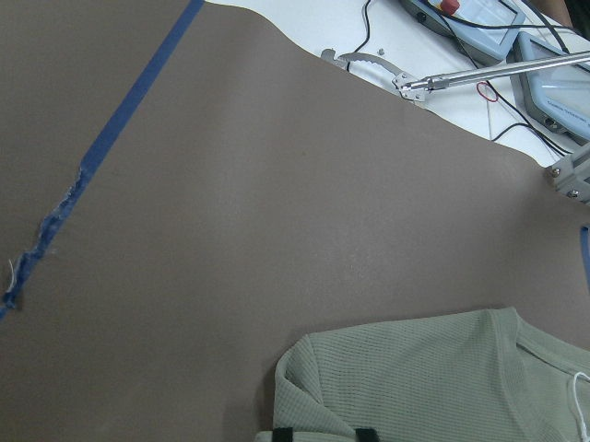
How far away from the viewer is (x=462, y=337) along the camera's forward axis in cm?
28.8

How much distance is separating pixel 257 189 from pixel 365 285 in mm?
95

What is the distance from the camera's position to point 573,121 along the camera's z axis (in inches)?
26.91

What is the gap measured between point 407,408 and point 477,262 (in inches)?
5.32

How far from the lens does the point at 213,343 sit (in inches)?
8.82

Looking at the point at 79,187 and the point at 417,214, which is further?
the point at 417,214

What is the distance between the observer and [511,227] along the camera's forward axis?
365 mm

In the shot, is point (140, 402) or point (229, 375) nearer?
point (140, 402)

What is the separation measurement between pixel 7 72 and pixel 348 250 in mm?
237

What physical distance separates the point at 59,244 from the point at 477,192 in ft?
1.045

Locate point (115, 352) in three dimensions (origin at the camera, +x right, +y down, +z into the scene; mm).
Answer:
(-86, 62, 204)

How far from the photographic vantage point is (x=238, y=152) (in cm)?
29.3

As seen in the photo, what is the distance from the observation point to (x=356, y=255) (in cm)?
28.8

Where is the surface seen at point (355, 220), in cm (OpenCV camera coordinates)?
(4.2, -0.2, 30.3)

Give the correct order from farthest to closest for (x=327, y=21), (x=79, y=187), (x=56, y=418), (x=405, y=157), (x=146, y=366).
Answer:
(x=327, y=21), (x=405, y=157), (x=79, y=187), (x=146, y=366), (x=56, y=418)

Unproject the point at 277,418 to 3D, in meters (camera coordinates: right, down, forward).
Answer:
(-0.009, 0.093, 0.204)

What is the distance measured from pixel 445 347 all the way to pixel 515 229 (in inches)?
5.81

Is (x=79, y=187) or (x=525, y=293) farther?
(x=525, y=293)

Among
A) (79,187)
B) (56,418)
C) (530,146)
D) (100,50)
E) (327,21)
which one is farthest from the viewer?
(530,146)

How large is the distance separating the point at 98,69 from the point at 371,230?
215 millimetres

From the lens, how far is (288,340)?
241mm

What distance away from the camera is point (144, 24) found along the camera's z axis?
1.045 feet

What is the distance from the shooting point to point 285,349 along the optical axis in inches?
9.38
